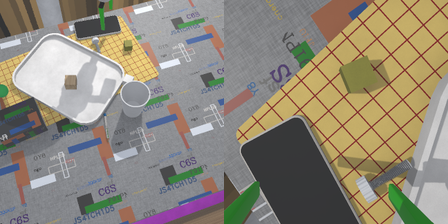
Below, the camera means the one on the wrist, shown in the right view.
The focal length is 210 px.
Q: Please check if the fingers are aligned to the cube @ <357, 74> within 4 cm. True or false?
A: False.
Q: Going 8.2 cm along the direction the fingers point: short of the bolt @ <370, 186> still? True or false?
A: False.
Q: am i left of the bolt @ <370, 186>
True or false?
A: True.
